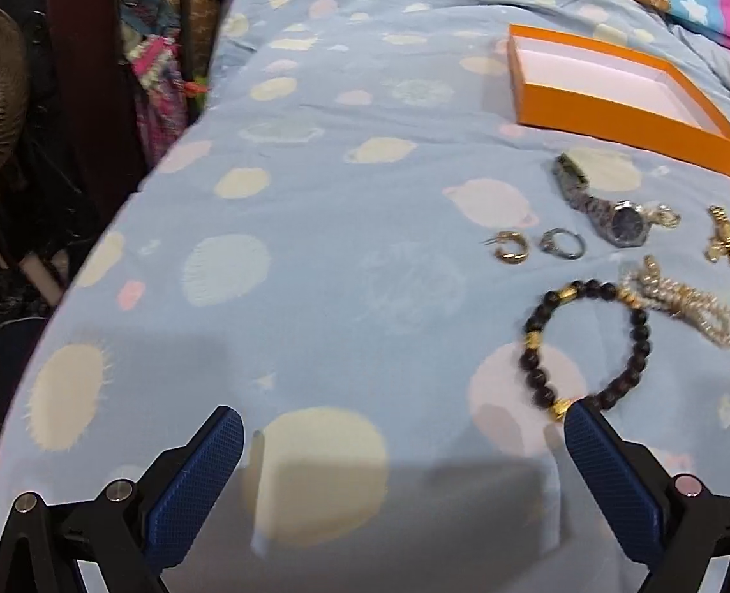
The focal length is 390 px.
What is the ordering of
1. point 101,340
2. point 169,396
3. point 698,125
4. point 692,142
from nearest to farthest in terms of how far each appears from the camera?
point 169,396
point 101,340
point 692,142
point 698,125

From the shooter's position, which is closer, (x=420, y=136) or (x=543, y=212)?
(x=543, y=212)

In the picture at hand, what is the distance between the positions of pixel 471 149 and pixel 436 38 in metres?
0.25

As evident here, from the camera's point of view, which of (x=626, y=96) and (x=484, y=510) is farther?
(x=626, y=96)

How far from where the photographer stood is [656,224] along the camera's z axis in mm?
178

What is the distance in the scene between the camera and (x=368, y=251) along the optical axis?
0.607 ft

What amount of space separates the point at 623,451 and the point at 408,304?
106 millimetres

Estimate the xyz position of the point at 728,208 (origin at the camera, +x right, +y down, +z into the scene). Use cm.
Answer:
(25.1, -6.2, 18.1)

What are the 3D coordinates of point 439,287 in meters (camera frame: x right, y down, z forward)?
(0.032, -0.004, 0.168)

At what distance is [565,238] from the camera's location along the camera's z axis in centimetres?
17.8

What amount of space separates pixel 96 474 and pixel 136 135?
1.710ft

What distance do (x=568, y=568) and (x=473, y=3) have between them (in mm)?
600

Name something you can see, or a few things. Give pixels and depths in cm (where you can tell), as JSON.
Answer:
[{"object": "silver watch", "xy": [605, 208], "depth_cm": 17.4}, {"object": "empty orange box", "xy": [624, 113], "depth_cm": 20.7}, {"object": "black bead bracelet", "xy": [589, 349]}]

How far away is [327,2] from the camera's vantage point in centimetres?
49.6

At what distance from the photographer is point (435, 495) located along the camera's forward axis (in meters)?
0.12

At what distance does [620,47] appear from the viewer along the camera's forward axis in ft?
1.01

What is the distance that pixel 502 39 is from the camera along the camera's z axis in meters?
0.37

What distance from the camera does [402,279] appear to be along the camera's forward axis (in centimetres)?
17.3
